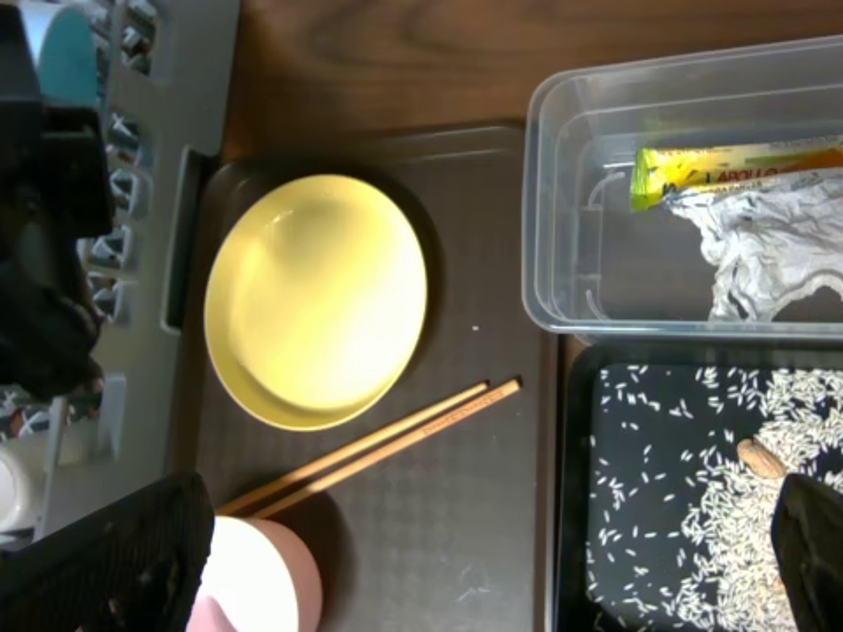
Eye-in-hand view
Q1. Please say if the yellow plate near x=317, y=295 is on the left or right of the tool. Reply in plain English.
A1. To grasp the yellow plate near x=317, y=295, the jaws have to slide left.

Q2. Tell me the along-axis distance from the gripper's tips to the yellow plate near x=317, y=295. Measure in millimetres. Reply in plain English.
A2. In the pointing direction, the distance still to close between the jaws and the yellow plate near x=317, y=295 is 321 mm.

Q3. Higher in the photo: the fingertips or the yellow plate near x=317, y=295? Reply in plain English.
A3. In the photo, the yellow plate near x=317, y=295 appears higher than the fingertips.

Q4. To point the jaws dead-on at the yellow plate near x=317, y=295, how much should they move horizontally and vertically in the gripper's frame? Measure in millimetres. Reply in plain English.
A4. The in-plane displacement from the gripper axis to the yellow plate near x=317, y=295 amounts to 128 mm to the left and 94 mm down.

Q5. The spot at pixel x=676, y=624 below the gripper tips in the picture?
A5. Yes.

